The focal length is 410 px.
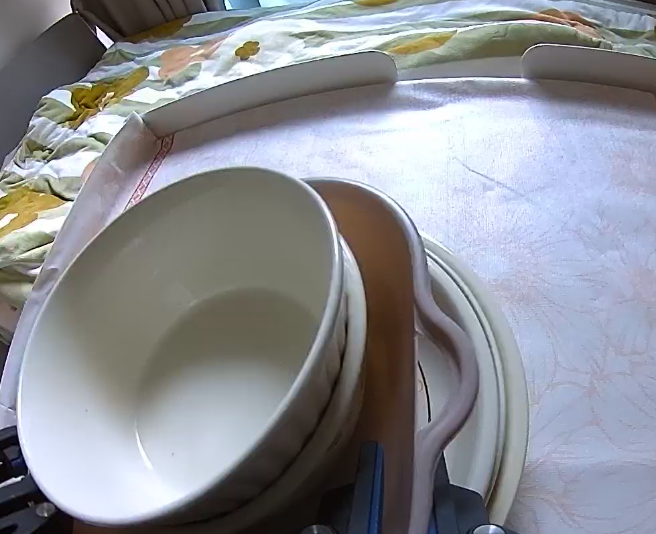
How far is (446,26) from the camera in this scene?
769 millimetres

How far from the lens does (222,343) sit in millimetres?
141

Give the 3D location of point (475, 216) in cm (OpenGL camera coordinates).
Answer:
(8.1, 3.0, -21.9)

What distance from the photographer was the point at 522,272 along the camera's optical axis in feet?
0.624

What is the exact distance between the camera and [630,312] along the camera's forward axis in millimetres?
159

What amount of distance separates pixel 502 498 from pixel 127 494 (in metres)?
0.118

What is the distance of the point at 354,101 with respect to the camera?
12.66 inches

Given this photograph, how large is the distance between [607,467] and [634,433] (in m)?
0.020

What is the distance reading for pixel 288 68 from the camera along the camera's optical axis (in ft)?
1.082

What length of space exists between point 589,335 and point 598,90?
0.741ft

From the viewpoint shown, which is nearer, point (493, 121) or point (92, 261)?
point (92, 261)

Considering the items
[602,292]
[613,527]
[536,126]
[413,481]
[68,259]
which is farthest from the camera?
[68,259]

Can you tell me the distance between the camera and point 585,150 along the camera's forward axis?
0.748 feet

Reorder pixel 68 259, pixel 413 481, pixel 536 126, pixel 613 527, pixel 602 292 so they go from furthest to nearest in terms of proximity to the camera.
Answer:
pixel 68 259 → pixel 536 126 → pixel 602 292 → pixel 613 527 → pixel 413 481

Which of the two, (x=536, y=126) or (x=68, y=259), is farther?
(x=68, y=259)

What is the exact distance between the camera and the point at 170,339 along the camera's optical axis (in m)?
0.149

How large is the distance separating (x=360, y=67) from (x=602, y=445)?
0.318 metres

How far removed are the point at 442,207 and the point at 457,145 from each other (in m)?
0.060

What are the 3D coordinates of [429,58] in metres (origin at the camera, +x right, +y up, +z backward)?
(0.140, 0.334, -0.574)

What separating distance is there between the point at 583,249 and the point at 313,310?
0.150 metres

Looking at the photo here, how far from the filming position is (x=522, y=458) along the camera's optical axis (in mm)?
113

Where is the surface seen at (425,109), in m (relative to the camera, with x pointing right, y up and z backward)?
(0.069, 0.122, -0.291)

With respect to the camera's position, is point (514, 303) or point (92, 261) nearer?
point (92, 261)
